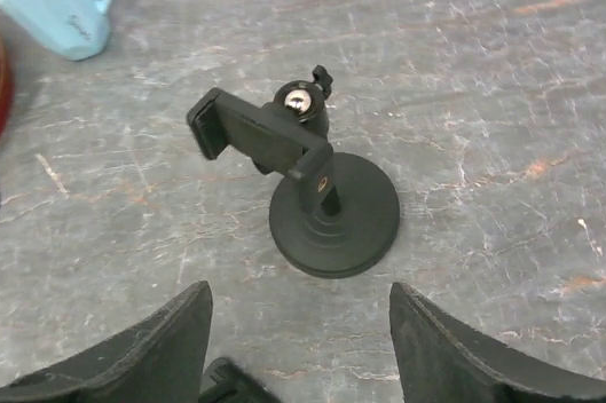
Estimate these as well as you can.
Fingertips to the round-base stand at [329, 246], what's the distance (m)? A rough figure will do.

0.22 m

